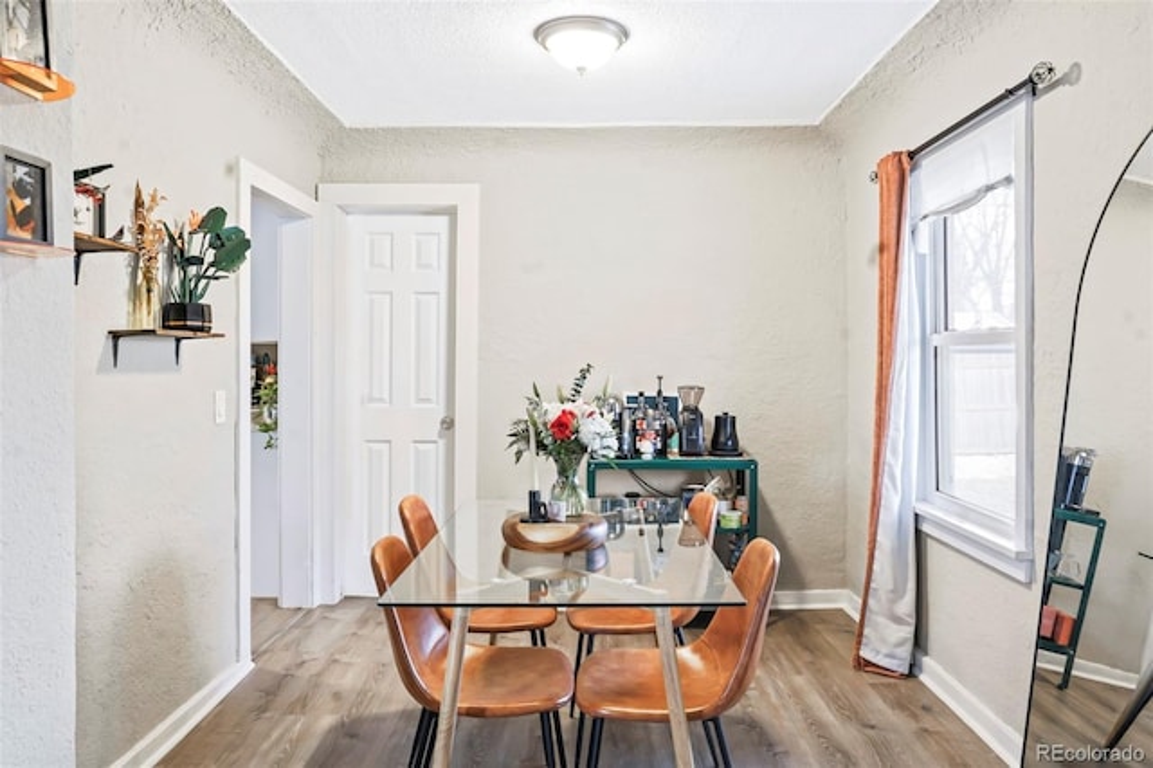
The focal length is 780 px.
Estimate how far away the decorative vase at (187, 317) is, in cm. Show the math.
Opposite edges: (161, 316), (212, 317)
True span ≈ 16.3 cm
Span in pixels = √((212 - 161)² + (317 - 316)²) = 51 px
Depth = focal length · true span / span in pixels = 780 · 16.3 / 51 = 249.3 cm
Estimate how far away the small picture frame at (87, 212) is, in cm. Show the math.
Opposite edges: (88, 182), (88, 236)
True span ≈ 14.7 cm
Span in pixels = 236 - 182 = 54 px
Depth = focal length · true span / span in pixels = 780 · 14.7 / 54 = 212.3 cm
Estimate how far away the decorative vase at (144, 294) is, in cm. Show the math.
Opposite edges: (141, 269), (137, 329)
True span ≈ 18.7 cm
Span in pixels = √((141 - 137)² + (329 - 269)²) = 60 px
Depth = focal length · true span / span in pixels = 780 · 18.7 / 60 = 243.1 cm
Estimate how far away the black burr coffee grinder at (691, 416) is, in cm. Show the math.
Opposite edges: (691, 385), (692, 456)
True span ≈ 35.4 cm
Span in pixels = √((692 - 691)² + (456 - 385)²) = 71 px
Depth = focal length · true span / span in pixels = 780 · 35.4 / 71 = 388.9 cm
